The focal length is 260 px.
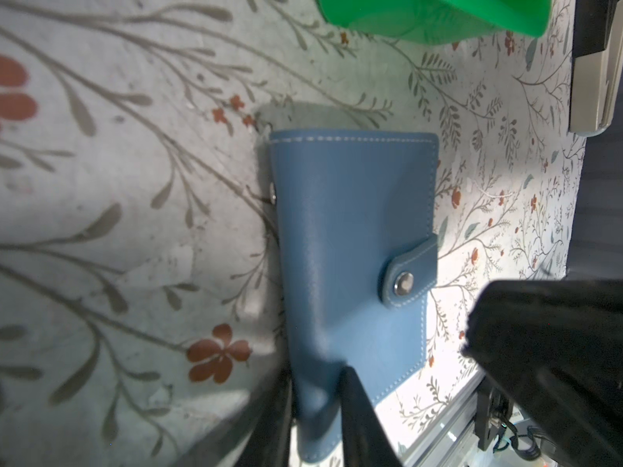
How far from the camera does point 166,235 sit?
0.220 ft

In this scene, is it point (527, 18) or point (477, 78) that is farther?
point (477, 78)

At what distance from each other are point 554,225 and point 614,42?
0.20 metres

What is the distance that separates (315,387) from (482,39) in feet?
0.65

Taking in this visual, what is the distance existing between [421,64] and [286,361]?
0.443 ft

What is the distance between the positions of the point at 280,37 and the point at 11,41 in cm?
5.9

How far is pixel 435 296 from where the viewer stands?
164mm

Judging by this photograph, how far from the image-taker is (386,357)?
0.11 metres

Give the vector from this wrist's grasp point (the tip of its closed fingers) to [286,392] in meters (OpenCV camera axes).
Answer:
(-0.008, -0.005, -0.013)

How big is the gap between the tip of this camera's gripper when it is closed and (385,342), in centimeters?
3.3

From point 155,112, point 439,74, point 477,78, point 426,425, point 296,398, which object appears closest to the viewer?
point 155,112

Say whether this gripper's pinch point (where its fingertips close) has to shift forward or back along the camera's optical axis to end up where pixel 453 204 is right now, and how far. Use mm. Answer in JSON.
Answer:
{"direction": "forward", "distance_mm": 67}

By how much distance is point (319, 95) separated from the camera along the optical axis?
9.0cm

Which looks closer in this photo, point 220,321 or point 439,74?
point 220,321

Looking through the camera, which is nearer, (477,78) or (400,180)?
(400,180)

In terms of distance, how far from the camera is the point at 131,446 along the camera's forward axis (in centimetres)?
6.9

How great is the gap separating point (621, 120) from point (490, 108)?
44.8 centimetres

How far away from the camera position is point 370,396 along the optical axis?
0.11 m

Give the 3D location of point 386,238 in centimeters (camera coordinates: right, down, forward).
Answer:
(2.7, 0.2, 9.3)

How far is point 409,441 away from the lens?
16.9 centimetres

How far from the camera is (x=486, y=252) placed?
0.21 metres

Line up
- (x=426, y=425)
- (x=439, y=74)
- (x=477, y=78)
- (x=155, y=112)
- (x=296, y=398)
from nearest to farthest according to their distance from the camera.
(x=155, y=112), (x=296, y=398), (x=439, y=74), (x=477, y=78), (x=426, y=425)

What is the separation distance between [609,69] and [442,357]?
361mm

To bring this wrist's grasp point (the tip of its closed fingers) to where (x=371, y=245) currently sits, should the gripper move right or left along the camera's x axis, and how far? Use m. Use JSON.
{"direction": "right", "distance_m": 0.020}

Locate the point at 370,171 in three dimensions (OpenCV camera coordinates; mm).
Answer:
(19, -18, 83)

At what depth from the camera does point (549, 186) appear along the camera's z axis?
0.30 meters

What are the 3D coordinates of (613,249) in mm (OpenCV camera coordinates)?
(510, 25, 434)
